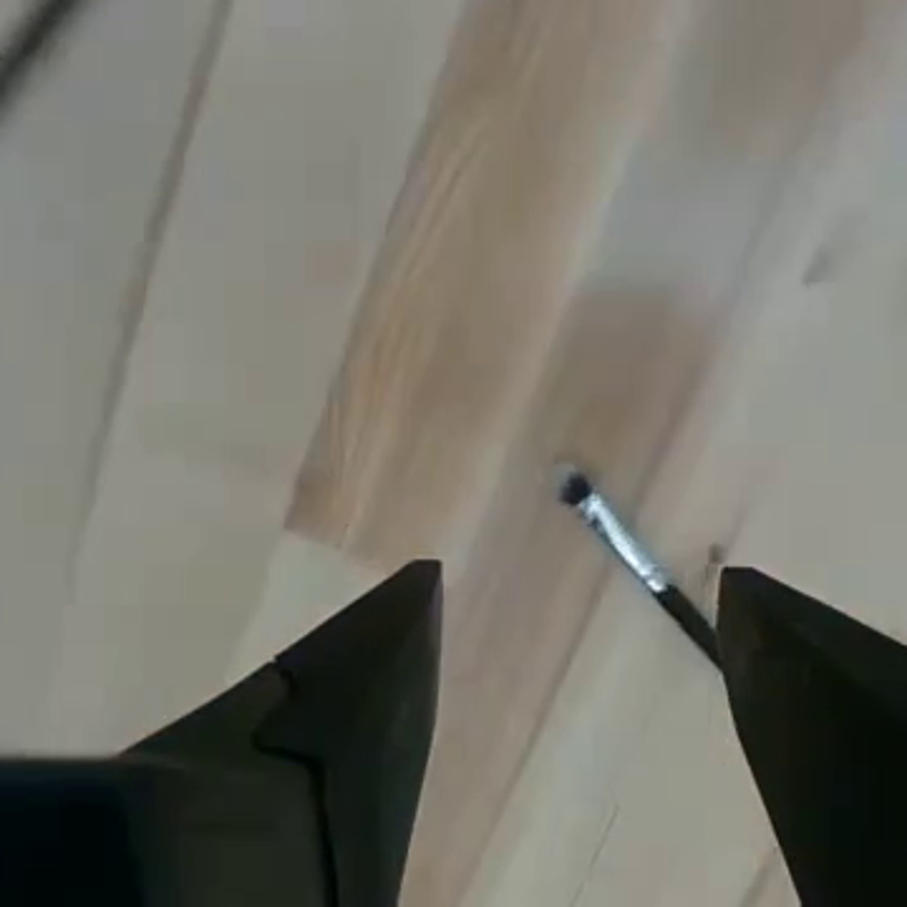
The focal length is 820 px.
distance from fingertips to the dark-handled brush at <575, 492>? Round it.
The straight-line distance between the gripper tips and the dark-handled brush at <575, 492> is 9 centimetres.
